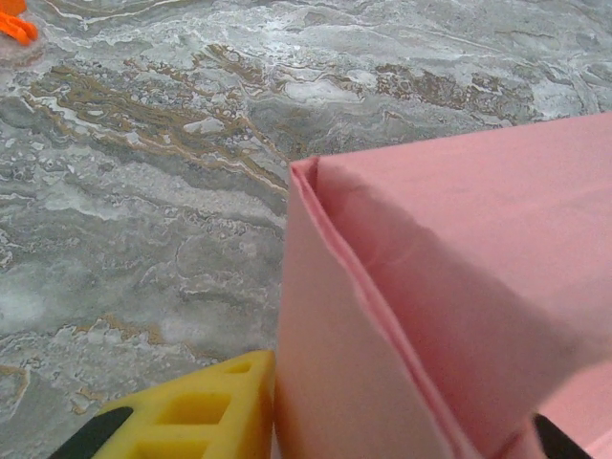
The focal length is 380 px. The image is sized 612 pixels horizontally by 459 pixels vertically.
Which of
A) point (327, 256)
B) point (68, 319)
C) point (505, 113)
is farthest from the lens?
point (505, 113)

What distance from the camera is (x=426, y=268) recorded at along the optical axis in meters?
0.067

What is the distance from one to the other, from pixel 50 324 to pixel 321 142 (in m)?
0.125

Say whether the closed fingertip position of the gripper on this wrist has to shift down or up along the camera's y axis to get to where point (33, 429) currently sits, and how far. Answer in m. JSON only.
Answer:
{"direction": "down", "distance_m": 0.018}

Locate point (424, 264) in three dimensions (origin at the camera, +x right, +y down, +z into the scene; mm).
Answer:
(20, 6, 67)

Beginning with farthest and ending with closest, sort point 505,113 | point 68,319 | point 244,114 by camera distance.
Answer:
point 505,113 > point 244,114 > point 68,319

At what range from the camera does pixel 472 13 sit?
273mm

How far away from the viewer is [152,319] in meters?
0.119

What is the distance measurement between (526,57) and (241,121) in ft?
0.743

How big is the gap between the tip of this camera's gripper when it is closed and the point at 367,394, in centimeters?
3.6

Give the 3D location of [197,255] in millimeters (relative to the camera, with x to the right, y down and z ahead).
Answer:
(-40, 9, 133)

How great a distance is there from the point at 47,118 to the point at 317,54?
130 millimetres

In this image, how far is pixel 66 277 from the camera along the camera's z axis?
0.117 meters

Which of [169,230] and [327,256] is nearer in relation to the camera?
[327,256]

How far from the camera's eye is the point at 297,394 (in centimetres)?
7.9

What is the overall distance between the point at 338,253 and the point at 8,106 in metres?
0.145

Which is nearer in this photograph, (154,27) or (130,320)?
(130,320)

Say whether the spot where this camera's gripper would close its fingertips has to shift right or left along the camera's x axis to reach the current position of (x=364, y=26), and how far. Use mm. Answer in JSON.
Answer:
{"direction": "right", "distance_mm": 31}

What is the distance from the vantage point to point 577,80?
0.905 ft

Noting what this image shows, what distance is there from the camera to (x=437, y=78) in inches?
8.79

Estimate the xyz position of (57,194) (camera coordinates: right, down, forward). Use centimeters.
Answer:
(-8.7, -1.2, 12.7)

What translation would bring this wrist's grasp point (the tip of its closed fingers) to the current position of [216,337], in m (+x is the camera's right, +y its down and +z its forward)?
(-0.032, 0.000, 0.030)

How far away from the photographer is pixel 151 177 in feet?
0.462

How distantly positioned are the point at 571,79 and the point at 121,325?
1.078 feet

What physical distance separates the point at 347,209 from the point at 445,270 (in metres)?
0.022

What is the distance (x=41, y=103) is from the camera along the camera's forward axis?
0.140m

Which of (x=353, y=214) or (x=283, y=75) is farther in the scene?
(x=283, y=75)
